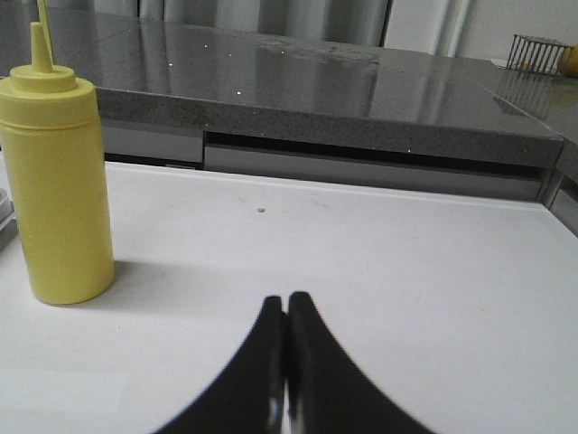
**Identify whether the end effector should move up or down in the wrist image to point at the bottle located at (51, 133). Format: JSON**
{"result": "up"}

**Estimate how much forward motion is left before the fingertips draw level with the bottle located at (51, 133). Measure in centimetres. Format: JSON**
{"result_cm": 17.6}

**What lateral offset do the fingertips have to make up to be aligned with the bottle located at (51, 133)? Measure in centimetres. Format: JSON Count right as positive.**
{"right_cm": -15.0}

